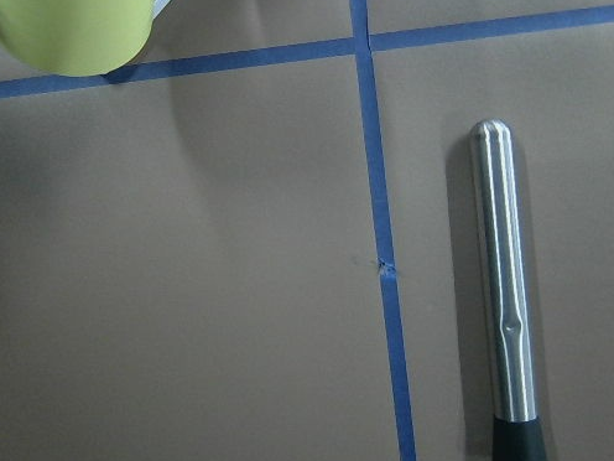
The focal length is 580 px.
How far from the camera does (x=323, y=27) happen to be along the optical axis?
33.4 cm

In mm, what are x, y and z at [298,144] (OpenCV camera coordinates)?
(-5, -51, 341)

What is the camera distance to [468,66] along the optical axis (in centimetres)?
33.8

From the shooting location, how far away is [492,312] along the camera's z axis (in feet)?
1.138

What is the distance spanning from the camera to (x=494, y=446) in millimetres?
356

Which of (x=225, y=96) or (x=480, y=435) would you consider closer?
(x=225, y=96)

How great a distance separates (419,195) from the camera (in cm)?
34.4

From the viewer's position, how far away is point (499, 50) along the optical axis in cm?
33.7

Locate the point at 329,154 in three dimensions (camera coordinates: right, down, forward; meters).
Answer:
(0.014, -0.045, 0.342)

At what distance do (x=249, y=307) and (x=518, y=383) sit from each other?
0.539ft

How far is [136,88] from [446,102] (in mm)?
183

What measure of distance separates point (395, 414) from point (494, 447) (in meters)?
0.062

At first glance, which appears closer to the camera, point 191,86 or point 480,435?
point 191,86

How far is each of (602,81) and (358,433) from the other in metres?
0.255

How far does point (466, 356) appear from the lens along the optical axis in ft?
1.162

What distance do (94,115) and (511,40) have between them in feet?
0.820

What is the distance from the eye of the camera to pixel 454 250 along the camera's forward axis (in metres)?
0.347

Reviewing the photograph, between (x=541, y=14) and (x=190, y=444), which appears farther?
(x=190, y=444)

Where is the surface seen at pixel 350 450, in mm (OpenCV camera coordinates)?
(27, 135, 360)

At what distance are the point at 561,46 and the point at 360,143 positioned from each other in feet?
0.424

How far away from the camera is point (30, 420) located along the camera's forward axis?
0.356 m
